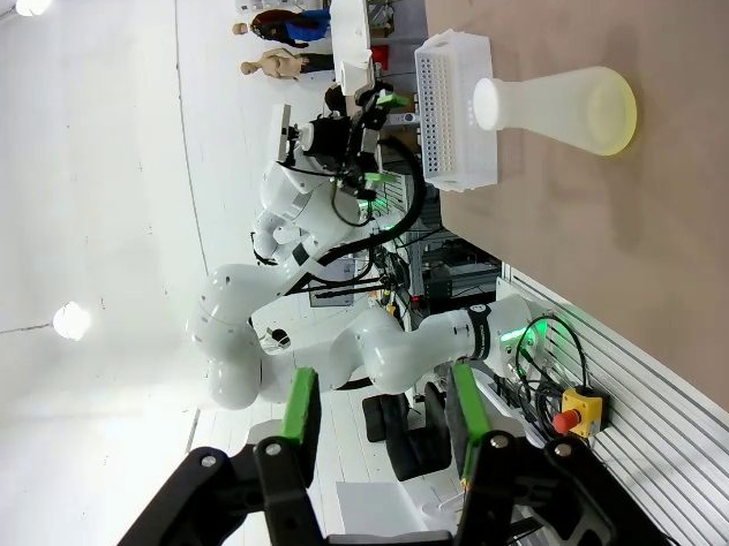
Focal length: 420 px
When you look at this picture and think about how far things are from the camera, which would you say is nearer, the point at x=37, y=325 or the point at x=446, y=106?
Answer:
The point at x=446, y=106.
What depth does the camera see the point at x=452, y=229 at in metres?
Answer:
0.957 meters.
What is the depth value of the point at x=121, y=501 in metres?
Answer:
2.269 meters.
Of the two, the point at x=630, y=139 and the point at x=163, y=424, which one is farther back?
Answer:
The point at x=163, y=424.
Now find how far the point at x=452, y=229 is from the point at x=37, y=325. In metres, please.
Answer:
5.123 meters.
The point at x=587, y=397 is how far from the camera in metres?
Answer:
0.646 meters.
